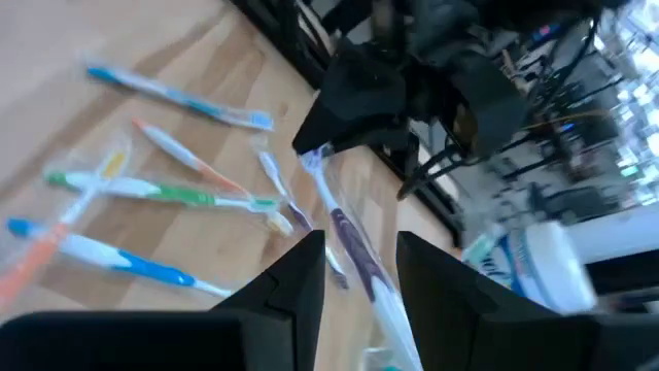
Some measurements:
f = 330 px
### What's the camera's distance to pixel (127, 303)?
231 millimeters, roughly.

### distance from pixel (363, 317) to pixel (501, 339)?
That's roughly 381 millimeters.

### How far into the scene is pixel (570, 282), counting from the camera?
I'd estimate 355 millimeters.

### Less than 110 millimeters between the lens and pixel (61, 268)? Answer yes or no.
no

